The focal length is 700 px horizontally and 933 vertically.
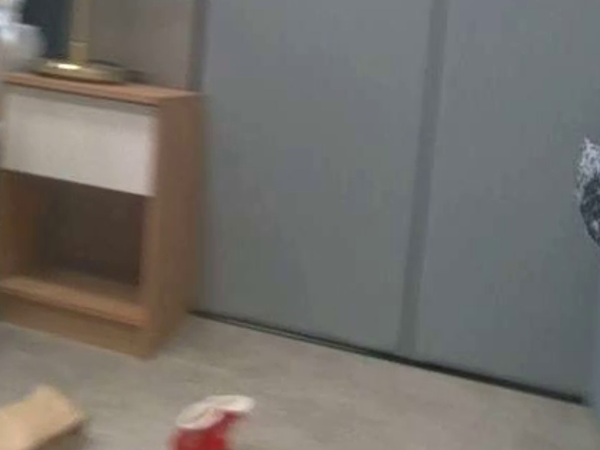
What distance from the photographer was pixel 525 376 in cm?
167.5

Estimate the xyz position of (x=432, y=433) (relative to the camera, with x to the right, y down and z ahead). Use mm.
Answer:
(242, 291, 1394)

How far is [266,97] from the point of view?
1684 millimetres

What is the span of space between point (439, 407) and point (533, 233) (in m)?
0.369

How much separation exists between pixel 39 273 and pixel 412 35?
37.12 inches

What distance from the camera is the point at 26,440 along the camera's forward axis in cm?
109.3

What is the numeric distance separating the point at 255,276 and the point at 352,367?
30.1 centimetres

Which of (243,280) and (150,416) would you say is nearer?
(150,416)

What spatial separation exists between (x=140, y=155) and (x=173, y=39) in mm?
362

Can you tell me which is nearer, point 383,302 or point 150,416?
point 150,416

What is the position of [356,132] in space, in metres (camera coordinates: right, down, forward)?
(0.126, -0.163, 1.662)

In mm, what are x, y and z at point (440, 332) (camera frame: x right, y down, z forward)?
(318, 182, 1704)

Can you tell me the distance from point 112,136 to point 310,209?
0.512 meters

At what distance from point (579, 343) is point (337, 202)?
568 millimetres

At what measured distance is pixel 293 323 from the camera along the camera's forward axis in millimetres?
1758

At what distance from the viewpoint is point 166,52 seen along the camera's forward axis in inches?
67.07

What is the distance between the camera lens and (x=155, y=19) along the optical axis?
1.696 m

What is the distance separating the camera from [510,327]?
1670mm

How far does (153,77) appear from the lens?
1.716 metres

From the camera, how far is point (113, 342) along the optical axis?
1517 millimetres
